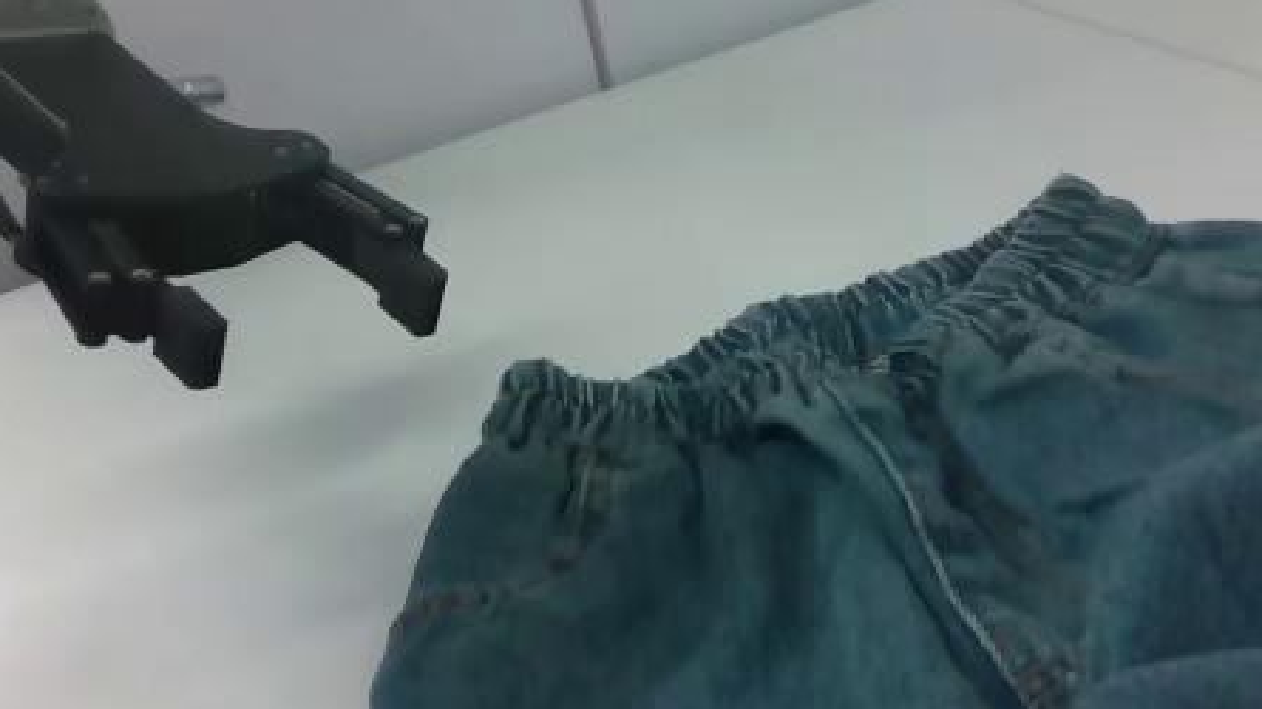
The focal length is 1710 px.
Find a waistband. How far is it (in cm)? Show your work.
Pixel: (1073, 239)
Opposite edges: (511, 439), (1144, 220)
Apparent size = √((1144 - 511)² + (439 - 220)²) = 670 px
Actual size ≈ 21.6 cm
Depth = focal length · actual size / apparent size = 1710 · 21.6 / 670 = 55.1 cm
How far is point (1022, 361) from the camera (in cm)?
51.6
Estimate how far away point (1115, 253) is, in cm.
54.8
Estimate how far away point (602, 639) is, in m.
0.482
